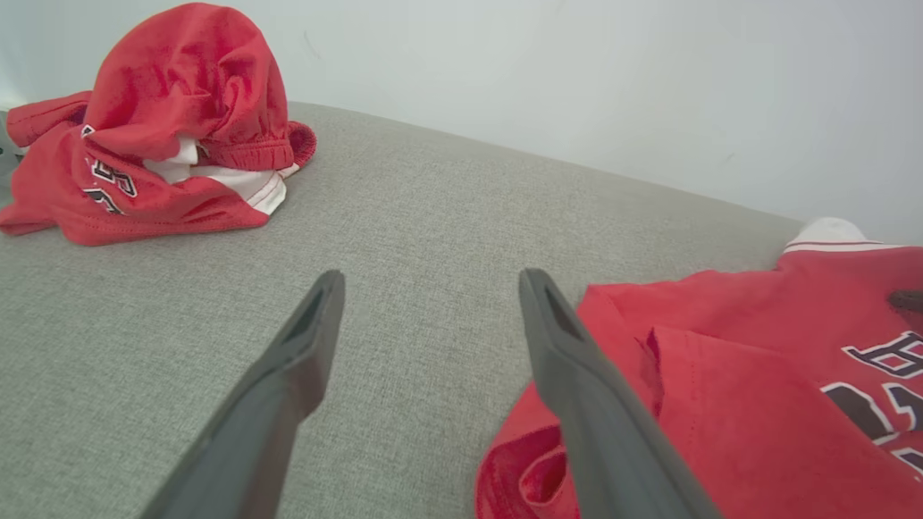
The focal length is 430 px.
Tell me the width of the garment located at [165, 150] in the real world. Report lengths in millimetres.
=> ~120 mm.
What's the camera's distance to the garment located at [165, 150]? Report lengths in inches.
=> ~8.5 in.
